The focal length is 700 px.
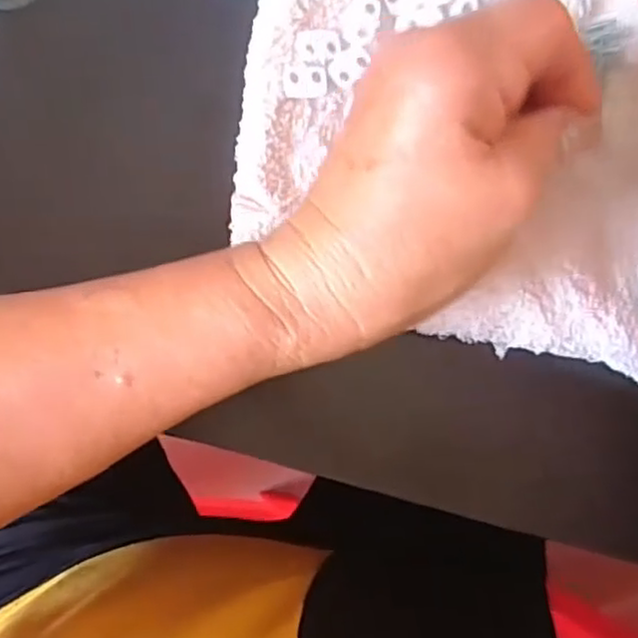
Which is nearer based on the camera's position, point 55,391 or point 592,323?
point 55,391

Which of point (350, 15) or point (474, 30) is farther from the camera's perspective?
point (350, 15)

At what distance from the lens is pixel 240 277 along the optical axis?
213mm

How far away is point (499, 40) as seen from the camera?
0.667ft

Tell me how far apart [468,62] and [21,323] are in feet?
0.487

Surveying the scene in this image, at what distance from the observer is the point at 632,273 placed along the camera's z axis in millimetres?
318

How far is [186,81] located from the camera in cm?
28.9

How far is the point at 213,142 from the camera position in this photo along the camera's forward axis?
0.283 metres

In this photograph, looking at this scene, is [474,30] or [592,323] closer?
[474,30]

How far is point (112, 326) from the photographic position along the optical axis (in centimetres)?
20.6

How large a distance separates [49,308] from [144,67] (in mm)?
130

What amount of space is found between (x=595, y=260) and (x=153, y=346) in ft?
0.644

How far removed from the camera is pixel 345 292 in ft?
0.690

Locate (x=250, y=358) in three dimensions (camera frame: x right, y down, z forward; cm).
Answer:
(-2.2, 1.2, 21.2)

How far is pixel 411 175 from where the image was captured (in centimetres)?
20.3

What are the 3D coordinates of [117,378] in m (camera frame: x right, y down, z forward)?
(-0.062, 0.018, 0.203)

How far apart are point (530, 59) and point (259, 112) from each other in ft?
0.355

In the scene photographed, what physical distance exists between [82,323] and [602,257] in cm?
21.8

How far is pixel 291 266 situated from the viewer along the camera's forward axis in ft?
0.697

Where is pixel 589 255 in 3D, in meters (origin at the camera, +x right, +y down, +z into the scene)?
(0.108, -0.026, 0.313)

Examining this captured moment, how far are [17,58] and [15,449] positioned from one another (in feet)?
0.560
